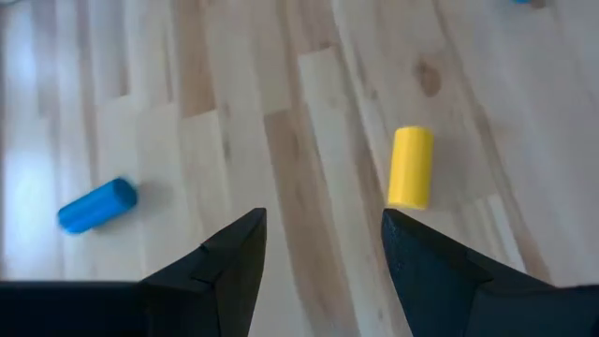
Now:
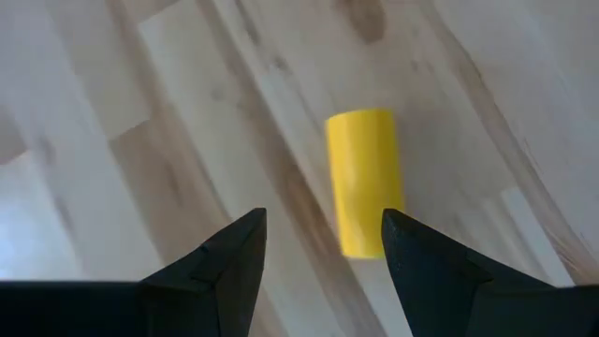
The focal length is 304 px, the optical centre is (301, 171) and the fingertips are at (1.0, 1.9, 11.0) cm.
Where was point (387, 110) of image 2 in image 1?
[430, 133]
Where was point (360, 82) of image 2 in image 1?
[418, 116]
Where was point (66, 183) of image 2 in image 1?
[233, 133]
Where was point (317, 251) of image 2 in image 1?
[370, 204]
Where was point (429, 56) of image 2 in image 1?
[461, 110]
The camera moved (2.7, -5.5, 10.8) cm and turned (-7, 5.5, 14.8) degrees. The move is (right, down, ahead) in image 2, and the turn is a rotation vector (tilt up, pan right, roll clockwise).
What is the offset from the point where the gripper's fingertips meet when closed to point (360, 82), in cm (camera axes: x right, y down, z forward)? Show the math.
Match in image 1: (418, 116)
Lens distortion: small
Corrected for the turn = (418, 116) rotated by (7, -5.5, -14.8) degrees = (367, 54)
Disparity in y = 54 − 82 = -28 px
Pixels from centre = 54 − 171 = -117 px
Depth = (focal length × move down − pixels from centre × move ahead) ÷ disparity = (304 × (-5.5) − (-117) × 10.8) ÷ (-28) = (-1672 − (-1263.6)) ÷ (-28) = -408.4 ÷ (-28) = 14.6 cm
Right of the camera = (x − centre x) × depth ÷ focal length = (360 − 301) × 14.6 ÷ 304 = 2.8 cm
Down from the camera = (y − centre y) × depth ÷ focal length = (82 − 171) × 14.6 ÷ 304 = -4.3 cm
From the fingertips = (right, down, depth) − fingertips = (2.8, -4.3, 14.6) − (1.0, 1.9, 11.0) = (1.8, -6.2, 3.6) cm
Between the fingers? no
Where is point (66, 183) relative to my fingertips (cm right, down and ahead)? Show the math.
Match in image 1: (233, 133)
Lens distortion: small
Corrected for the turn = (233, 133) rotated by (7, -5.5, -14.8) degrees = (187, 117)
Disparity in x = 187 − 66 = 121 px
Pixels from centre = 187 − 301 = -114 px
Depth = (focal length × move right − pixels from centre × move ahead) ÷ disparity = (304 × 2.7 − (-114) × 10.8) ÷ 121 = (820.8 − (-1231.2)) ÷ 121 = 2052 ÷ 121 = 17.0 cm
Right of the camera = (x − centre x) × depth ÷ focal length = (66 − 301) × 17.0 ÷ 304 = -13.1 cm
Down from the camera = (y − centre y) × depth ÷ focal length = (183 − 171) × 17.0 ÷ 304 = 0.7 cm
From the fingertips = (right, down, depth) − fingertips = (-13.1, 0.7, 17.0) − (1.0, 1.9, 11.0) = (-14.1, -1.2, 6.0) cm
Between the fingers? no
